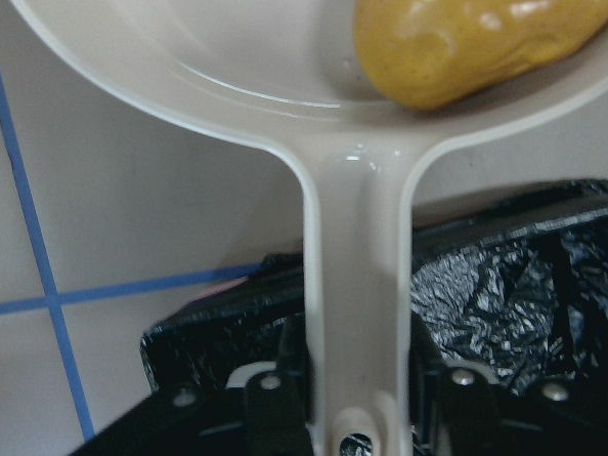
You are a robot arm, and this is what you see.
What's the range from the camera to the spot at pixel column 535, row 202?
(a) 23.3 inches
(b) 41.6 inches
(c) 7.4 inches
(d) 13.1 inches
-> d
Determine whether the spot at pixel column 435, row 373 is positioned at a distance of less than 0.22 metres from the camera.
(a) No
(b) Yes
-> b
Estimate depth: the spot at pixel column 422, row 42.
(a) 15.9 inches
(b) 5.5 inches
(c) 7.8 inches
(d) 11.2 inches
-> b
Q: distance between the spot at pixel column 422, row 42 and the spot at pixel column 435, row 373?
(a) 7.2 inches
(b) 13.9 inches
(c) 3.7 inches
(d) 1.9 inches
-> c
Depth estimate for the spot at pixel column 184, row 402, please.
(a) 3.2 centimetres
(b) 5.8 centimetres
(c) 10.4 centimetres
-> c
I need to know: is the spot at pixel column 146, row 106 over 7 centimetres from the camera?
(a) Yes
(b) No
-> a
